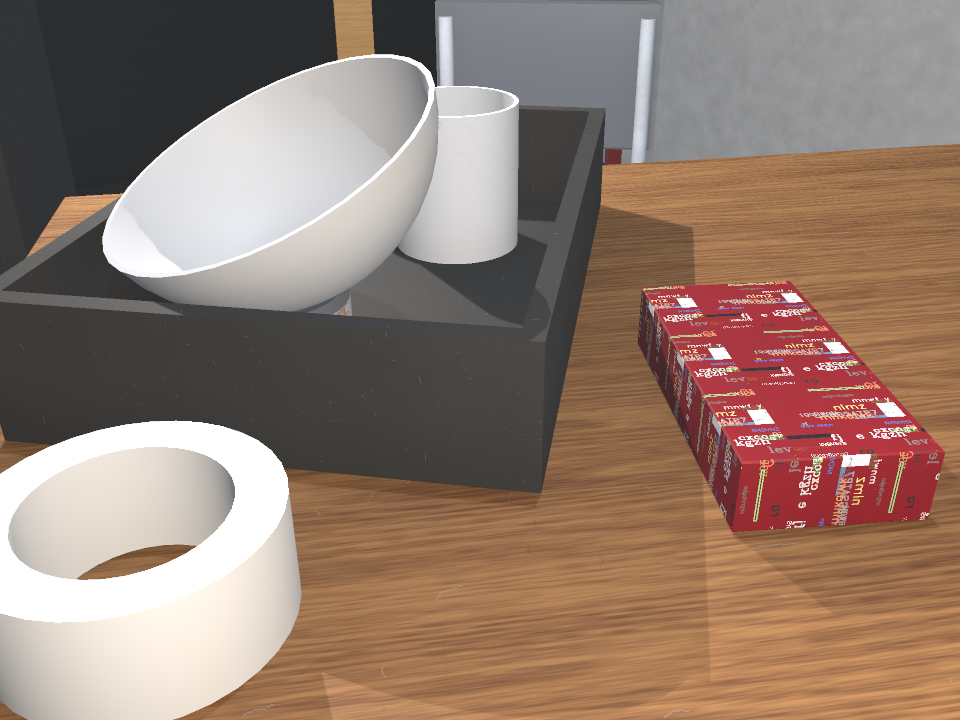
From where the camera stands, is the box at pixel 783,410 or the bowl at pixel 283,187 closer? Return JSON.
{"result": "box"}
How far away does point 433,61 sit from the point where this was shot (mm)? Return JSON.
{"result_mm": 4240}
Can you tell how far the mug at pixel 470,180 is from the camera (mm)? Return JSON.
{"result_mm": 619}
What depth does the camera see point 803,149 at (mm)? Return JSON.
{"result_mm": 3016}
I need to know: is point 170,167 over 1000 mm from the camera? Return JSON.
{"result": false}
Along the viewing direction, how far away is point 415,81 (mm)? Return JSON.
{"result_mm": 501}
